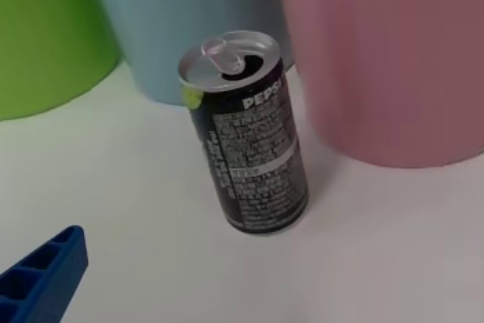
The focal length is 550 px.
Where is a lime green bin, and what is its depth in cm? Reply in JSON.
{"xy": [28, 18], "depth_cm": 42.2}
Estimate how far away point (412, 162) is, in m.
0.327
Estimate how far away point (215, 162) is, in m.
0.281
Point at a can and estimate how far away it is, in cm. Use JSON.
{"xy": [240, 101], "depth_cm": 25.4}
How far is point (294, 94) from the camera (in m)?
0.414
